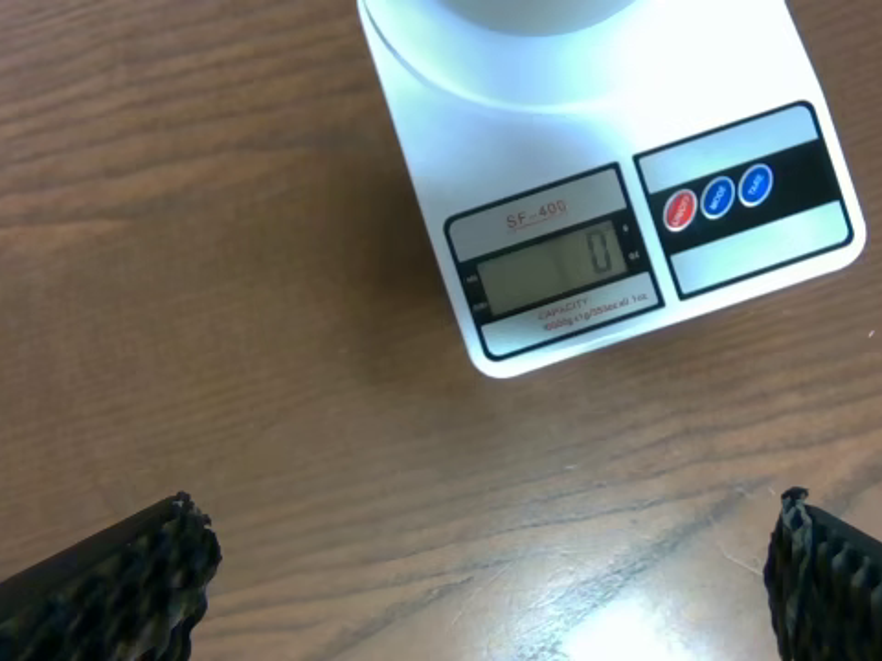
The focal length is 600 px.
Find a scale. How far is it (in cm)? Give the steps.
Location: (618, 131)
Edges: (418, 194), (811, 67)
Apparent size = √((811 - 418)² + (194 - 67)²) = 413 px
Physical size ≈ 15.1 cm
Depth = focal length × physical size / apparent size = 600 × 15.1 / 413 = 21.9 cm
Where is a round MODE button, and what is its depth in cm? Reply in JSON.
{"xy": [756, 186], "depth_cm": 21.5}
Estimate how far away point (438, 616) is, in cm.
22.5
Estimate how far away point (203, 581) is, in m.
0.099
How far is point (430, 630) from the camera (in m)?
0.225
